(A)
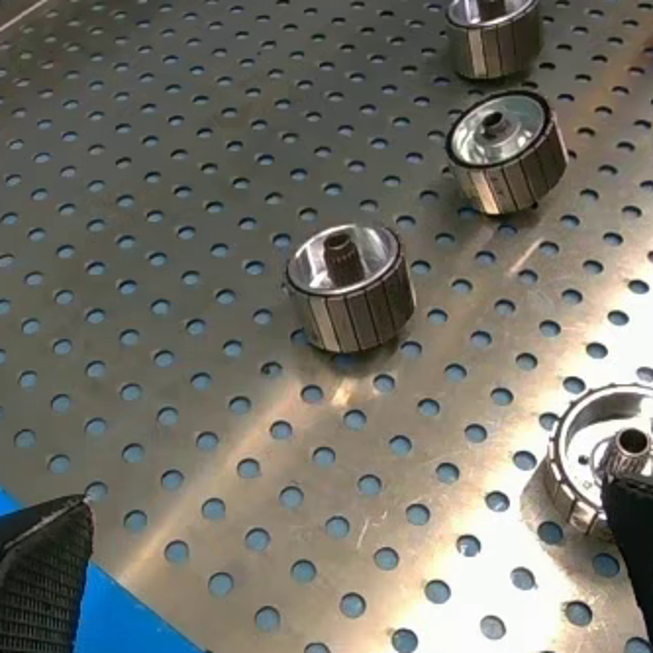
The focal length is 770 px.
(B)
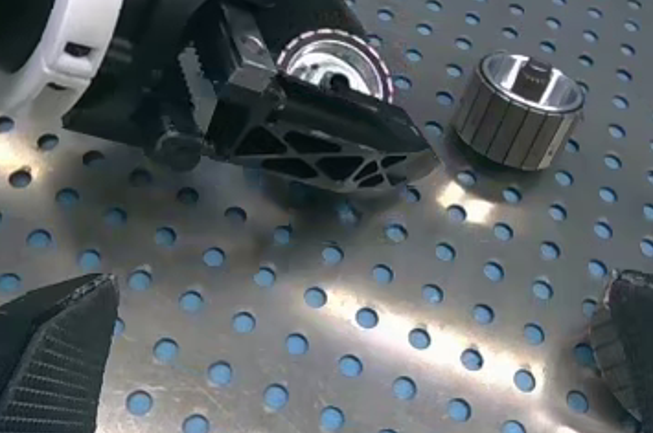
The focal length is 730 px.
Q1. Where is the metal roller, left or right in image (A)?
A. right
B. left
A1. A

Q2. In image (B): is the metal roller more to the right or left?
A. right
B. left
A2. A

